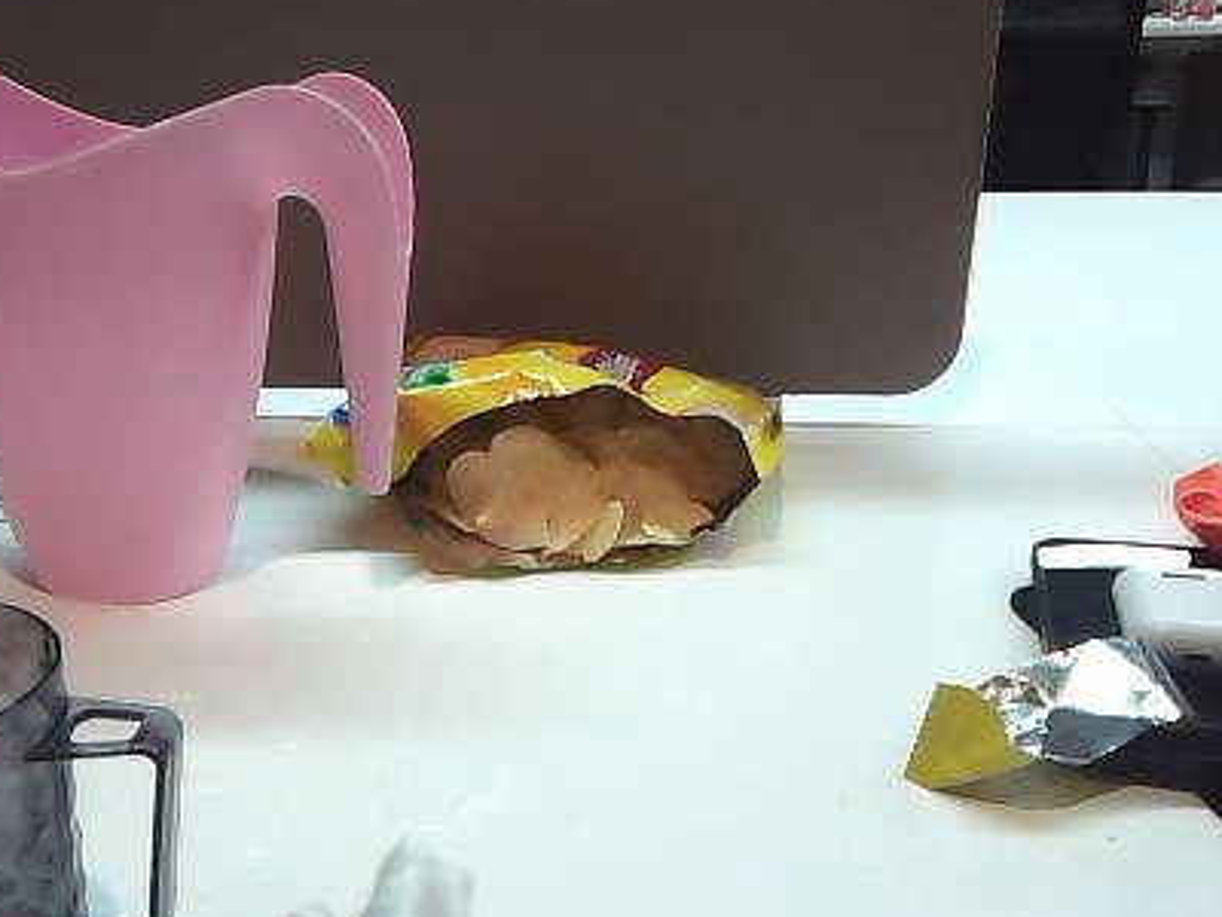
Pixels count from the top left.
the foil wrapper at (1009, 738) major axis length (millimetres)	90
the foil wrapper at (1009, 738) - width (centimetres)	4.5
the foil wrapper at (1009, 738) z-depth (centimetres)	43.5
